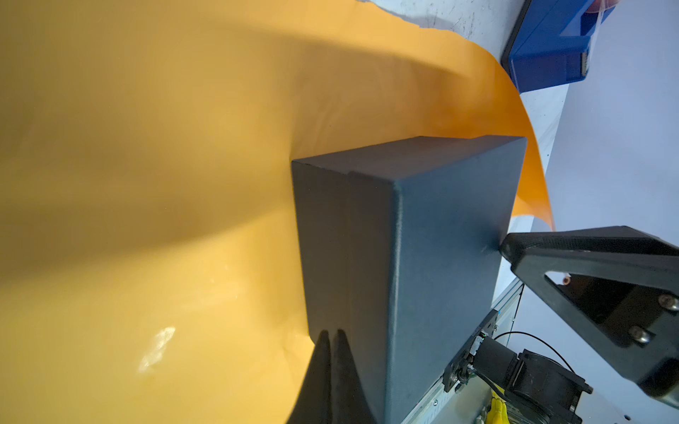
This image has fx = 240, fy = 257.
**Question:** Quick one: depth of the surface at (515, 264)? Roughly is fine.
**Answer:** 6 inches

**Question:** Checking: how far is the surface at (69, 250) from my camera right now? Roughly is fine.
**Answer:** 4 inches

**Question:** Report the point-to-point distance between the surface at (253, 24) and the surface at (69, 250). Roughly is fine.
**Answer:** 4 inches

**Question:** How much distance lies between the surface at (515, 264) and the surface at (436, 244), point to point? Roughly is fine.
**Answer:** 3 inches

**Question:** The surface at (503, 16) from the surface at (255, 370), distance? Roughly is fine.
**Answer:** 15 inches

